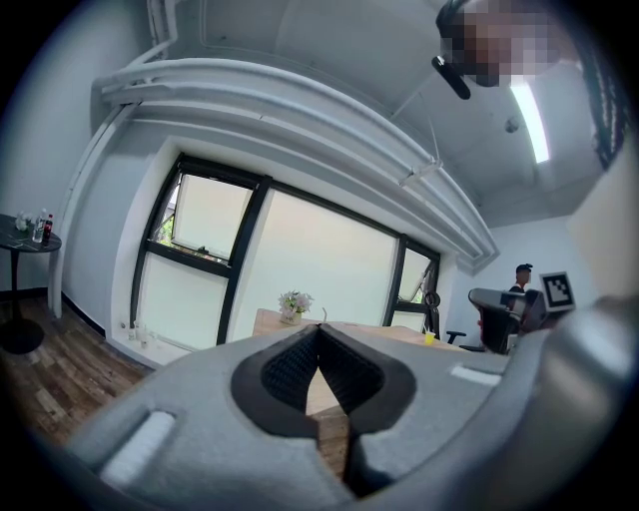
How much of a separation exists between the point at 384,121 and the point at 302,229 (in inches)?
41.94

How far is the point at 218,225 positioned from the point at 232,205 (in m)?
0.223

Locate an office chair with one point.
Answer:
(493, 332)

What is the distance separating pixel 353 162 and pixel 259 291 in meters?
1.377

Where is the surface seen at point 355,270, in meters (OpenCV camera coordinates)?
(0.385, 0.183, 1.561)

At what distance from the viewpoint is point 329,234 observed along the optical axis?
1488 millimetres

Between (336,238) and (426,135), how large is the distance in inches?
78.76

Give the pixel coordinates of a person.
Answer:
(523, 275)

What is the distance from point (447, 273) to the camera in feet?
5.984

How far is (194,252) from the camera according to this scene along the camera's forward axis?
46.59 inches

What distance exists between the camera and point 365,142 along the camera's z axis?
888mm

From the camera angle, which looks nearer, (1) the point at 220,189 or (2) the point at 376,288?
(1) the point at 220,189

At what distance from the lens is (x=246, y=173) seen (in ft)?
3.878

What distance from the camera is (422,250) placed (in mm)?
1880

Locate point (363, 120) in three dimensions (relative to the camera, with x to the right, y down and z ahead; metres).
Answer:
(0.262, -0.789, 0.700)

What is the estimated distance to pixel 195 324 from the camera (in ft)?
3.347

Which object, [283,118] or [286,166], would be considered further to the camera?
[286,166]

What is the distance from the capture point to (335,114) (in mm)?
770

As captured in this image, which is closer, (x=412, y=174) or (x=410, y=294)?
(x=412, y=174)
